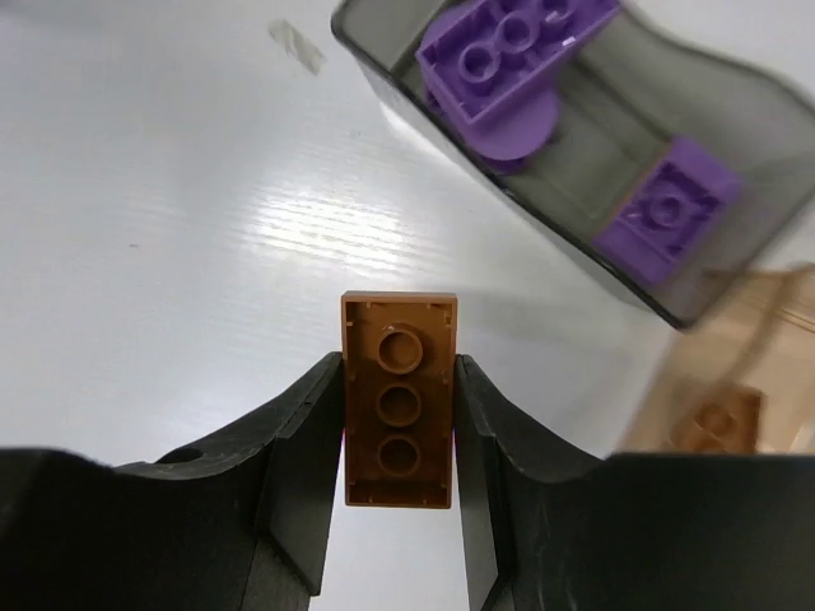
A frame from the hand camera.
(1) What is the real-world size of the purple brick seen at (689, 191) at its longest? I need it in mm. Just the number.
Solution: 56
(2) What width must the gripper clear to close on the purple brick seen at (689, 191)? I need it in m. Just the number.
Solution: 0.032
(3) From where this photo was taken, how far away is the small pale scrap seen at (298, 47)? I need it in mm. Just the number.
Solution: 230
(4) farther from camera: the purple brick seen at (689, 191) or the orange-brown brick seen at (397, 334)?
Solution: purple brick
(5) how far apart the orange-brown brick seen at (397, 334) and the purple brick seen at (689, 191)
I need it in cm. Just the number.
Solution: 14.1
